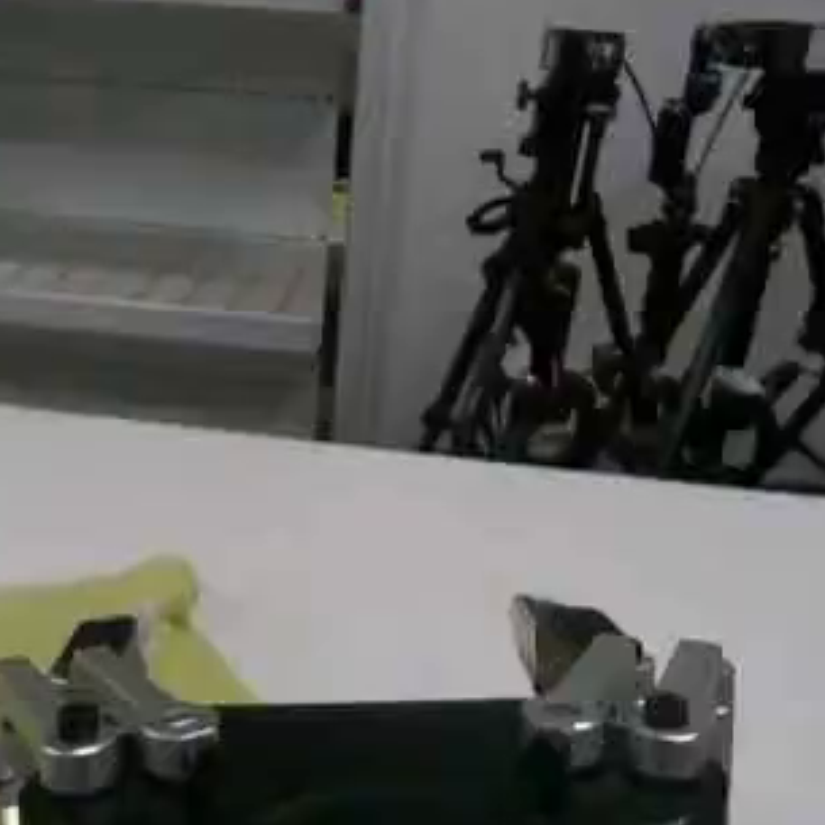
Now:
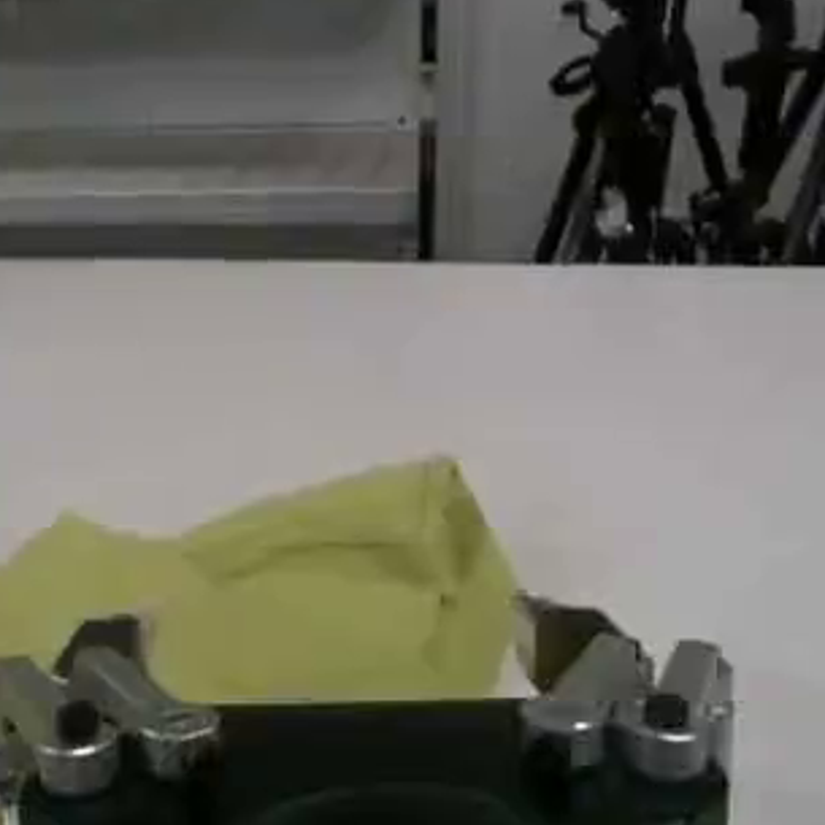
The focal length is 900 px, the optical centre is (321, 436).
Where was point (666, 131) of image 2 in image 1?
[572, 289]
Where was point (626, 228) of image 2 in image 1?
[528, 377]
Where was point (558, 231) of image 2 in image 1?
[463, 373]
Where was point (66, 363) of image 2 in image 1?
out of view
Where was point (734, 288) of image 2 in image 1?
[600, 494]
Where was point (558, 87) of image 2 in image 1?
[474, 226]
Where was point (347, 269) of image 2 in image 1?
[225, 436]
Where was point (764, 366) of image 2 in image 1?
[623, 606]
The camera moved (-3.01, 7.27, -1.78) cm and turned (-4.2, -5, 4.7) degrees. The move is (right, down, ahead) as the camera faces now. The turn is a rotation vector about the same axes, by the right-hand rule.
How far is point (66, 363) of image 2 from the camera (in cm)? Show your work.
In image 1: out of view, so can't triangulate
Depth ≈ 49.3 cm
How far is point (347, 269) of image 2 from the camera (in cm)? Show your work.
In image 1: (225, 436)
Lens distortion: small
Without the rotation = (225, 436) rotated by (4.2, 5, -4.7) degrees = (301, 375)
Parallax in y = 375 − 269 = 106 px
Pixels from centre = 375 − 436 = -61 px
Depth = (focal length × move down − pixels from centre × move ahead) / parallax = (900 × 7.27 − (-61) × (-1.78)) / 106 = (6543 − 108.58) / 106 = 6434.42 / 106 = 60.7 cm
